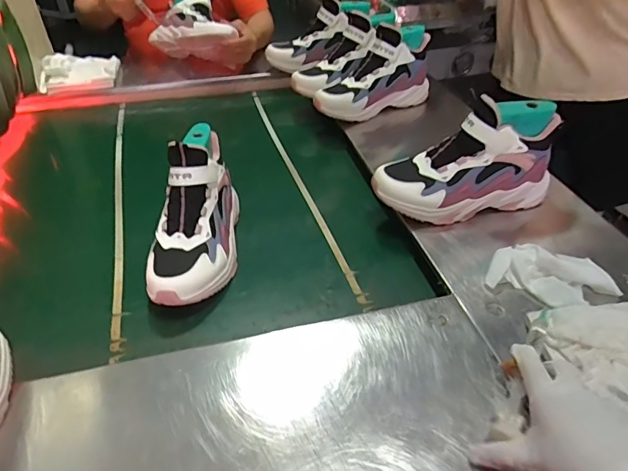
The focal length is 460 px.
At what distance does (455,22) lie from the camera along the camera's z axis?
1.562 metres

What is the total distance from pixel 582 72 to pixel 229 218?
841 millimetres

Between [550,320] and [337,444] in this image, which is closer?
[337,444]

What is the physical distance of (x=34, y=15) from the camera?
1.084m

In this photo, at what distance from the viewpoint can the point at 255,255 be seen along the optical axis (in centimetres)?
68.3

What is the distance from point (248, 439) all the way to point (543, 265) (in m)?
0.420

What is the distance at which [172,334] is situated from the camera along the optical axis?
570mm

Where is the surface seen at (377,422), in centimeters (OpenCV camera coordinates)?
(6.2, 18.4, 45.0)

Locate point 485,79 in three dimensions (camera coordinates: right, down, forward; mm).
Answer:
(433, -395, 1159)

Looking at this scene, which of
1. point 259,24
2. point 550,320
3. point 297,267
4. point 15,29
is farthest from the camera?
point 259,24

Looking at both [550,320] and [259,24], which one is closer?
[550,320]

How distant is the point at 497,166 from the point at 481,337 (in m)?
0.272

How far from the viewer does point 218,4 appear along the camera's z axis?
133.5 centimetres

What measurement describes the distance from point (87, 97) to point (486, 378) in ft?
3.368

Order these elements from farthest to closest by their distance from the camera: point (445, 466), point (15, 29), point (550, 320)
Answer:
point (15, 29), point (550, 320), point (445, 466)

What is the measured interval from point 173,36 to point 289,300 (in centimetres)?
80.5

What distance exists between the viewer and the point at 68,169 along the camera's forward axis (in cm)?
118.1

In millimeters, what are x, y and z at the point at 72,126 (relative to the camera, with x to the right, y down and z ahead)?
(-602, -272, 1143)

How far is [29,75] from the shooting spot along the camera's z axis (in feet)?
3.294

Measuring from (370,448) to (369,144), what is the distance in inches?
27.57

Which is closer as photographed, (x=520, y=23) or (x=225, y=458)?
(x=225, y=458)

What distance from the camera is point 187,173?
609 millimetres

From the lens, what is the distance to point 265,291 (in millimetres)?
629
